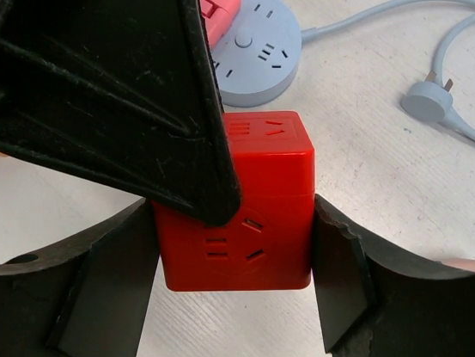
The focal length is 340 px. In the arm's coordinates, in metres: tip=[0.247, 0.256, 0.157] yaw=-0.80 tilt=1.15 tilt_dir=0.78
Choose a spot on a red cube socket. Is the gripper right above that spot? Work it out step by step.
Red cube socket: pixel (260, 252)
Spot straight below the gripper: (236, 200)
Error right in the picture ≈ 0.011 m
Error up in the picture ≈ -0.022 m
Picture right, in the arm's axes = (cos(yaw), sin(yaw)) = (cos(-0.80), sin(-0.80)) = (0.697, -0.717)
Picture up, in the arm's axes = (-sin(yaw), cos(yaw)) = (0.717, 0.697)
Move = error right × picture right + error up × picture up = 0.011 × (0.697, -0.717) + (-0.022) × (0.717, 0.697) = (-0.008, -0.023) m
New position = tip + move = (0.247, 0.256) + (-0.008, -0.023) = (0.239, 0.233) m
Distance to move = √((-0.008)² + (-0.023)²) = 0.024 m
Lined up (within 0.02 m)? 0.024 ≥ 0.02, so no
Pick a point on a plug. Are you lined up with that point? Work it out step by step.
Plug: pixel (428, 100)
Spot straight below the gripper: (236, 200)
Error right in the picture ≈ 0.149 m
Error up in the picture ≈ 0.099 m
Picture right, in the arm's axes = (cos(yaw), sin(yaw)) = (cos(-0.80), sin(-0.80)) = (0.697, -0.717)
Picture up, in the arm's axes = (-sin(yaw), cos(yaw)) = (0.717, 0.697)
Move = error right × picture right + error up × picture up = 0.149 × (0.697, -0.717) + 0.099 × (0.717, 0.697) = (0.175, -0.038) m
New position = tip + move = (0.247, 0.256) + (0.175, -0.038) = (0.422, 0.218) m
Distance to move = √(0.175² + (-0.038)²) = 0.179 m
Lined up (within 0.02 m)? 0.179 ≥ 0.02, so no
